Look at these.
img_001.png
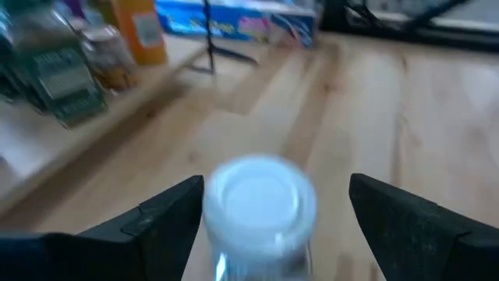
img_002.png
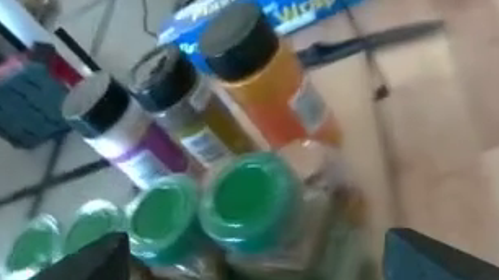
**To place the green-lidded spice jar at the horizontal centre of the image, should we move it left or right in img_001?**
Right

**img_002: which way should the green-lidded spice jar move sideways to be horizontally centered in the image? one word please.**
Right

